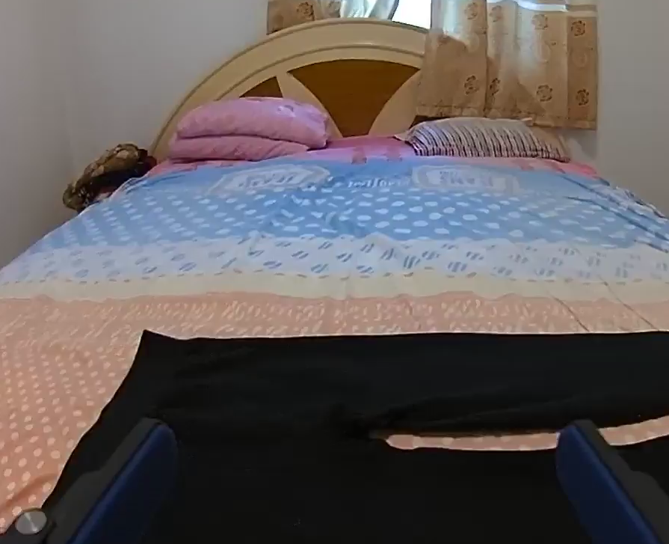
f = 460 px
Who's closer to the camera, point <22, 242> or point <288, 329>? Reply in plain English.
Point <288, 329> is closer to the camera.
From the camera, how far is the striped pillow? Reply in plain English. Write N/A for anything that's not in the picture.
Somewhere near 62.8 inches.
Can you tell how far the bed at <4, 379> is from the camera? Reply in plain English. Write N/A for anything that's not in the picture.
Approximately 16.8 inches.
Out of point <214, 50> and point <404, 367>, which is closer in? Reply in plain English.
Point <404, 367>, it seems.
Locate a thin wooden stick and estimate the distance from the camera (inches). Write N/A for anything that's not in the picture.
N/A
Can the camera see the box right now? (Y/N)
N
